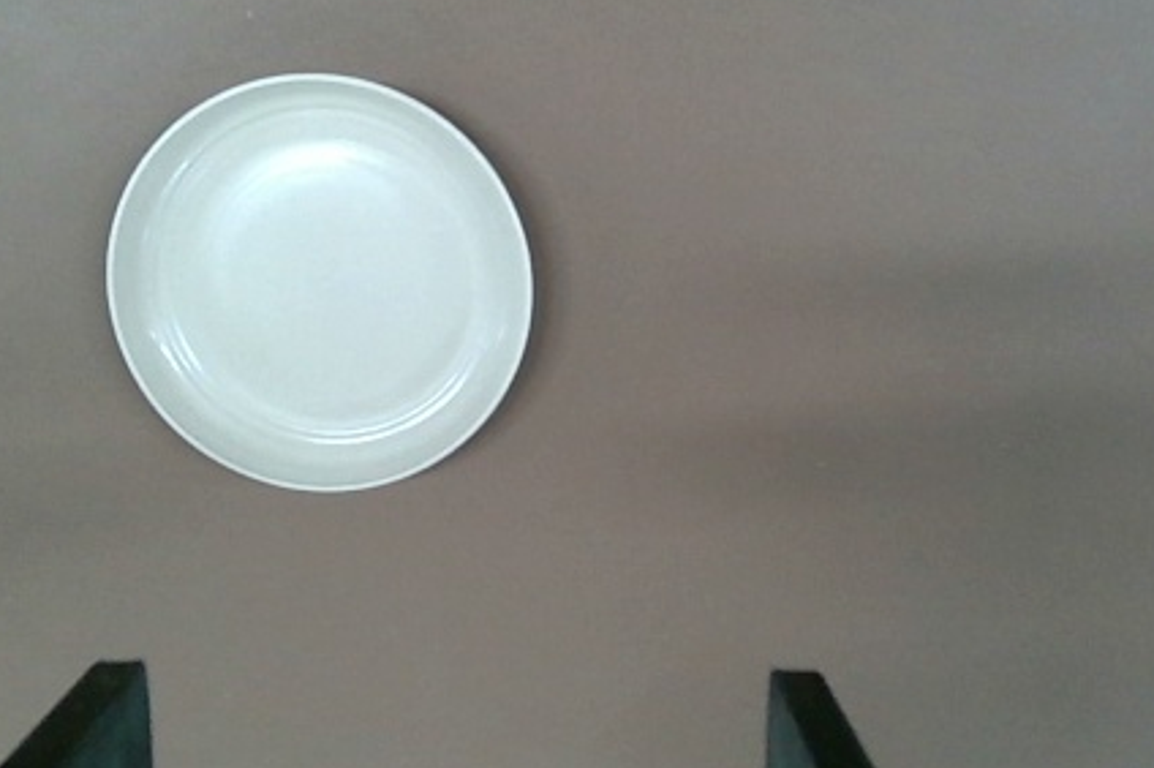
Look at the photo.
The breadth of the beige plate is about 20 cm.
